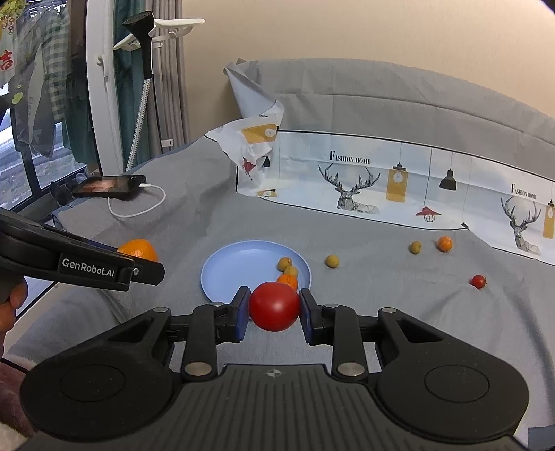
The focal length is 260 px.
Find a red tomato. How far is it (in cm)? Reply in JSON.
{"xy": [274, 304], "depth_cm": 11.9}
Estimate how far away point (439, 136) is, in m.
0.601
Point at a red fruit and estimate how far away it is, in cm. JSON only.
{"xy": [478, 281], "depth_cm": 41.9}
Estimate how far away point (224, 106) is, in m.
1.001
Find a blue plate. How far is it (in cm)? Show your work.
Pixel: (249, 263)
Endpoints: (200, 278), (304, 259)
Span in pixels = sqrt((304 - 200)**2 + (278 - 259)**2) = 106 px
Real span ~ 19.2 cm
Distance = focal length * real span / span in pixels = 260 * 19.2 / 106 = 47.1 cm
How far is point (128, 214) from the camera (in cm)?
39.2
